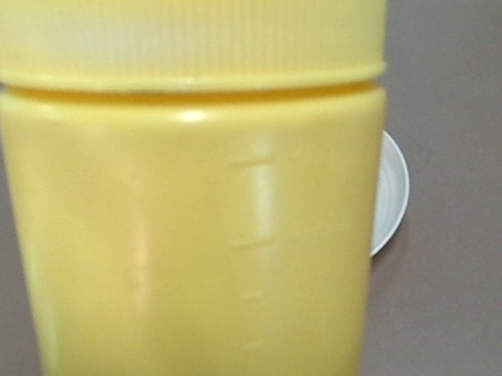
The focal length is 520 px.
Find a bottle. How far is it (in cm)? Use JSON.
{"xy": [188, 31], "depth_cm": 6.3}
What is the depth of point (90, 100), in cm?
6.7
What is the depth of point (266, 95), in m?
0.068
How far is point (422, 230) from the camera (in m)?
0.437
